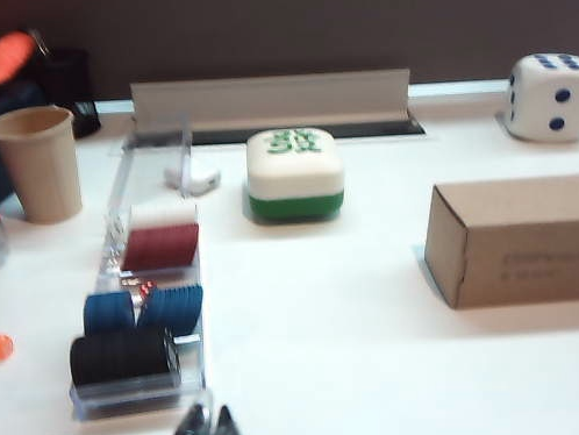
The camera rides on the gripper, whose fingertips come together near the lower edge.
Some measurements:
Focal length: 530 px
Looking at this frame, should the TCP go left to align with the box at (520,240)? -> No.
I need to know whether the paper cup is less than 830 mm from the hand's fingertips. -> Yes.
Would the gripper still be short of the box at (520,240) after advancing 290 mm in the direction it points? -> No.
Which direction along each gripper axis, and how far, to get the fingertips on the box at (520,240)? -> Right by 175 mm, then down by 100 mm, then forward by 228 mm.
